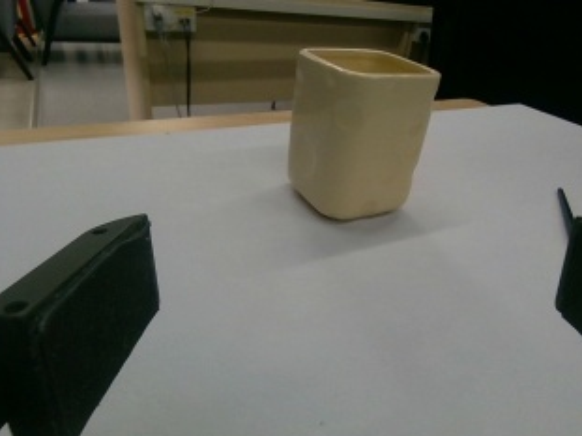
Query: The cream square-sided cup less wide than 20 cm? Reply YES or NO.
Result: YES
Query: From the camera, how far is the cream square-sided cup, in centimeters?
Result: 25.3
